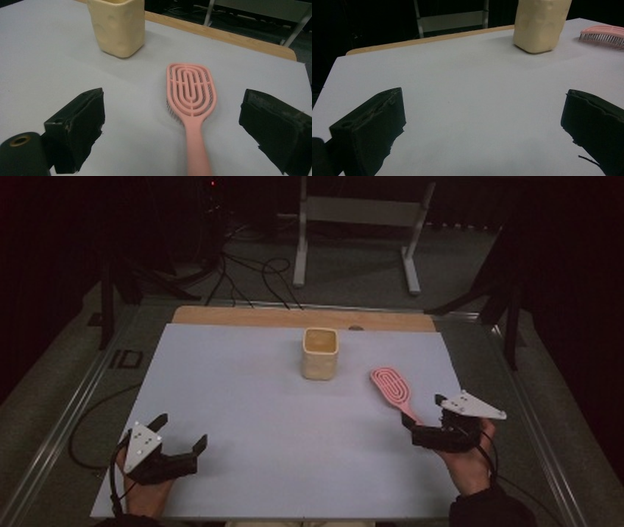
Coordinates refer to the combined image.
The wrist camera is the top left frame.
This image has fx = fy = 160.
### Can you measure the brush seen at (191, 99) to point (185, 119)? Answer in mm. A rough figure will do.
roughly 32 mm

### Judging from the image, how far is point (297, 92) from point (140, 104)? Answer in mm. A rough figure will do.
roughly 278 mm

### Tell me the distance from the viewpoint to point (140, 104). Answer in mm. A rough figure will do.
roughly 256 mm

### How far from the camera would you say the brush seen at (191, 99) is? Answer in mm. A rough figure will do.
roughly 230 mm

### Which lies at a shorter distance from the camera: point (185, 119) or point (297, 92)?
point (185, 119)

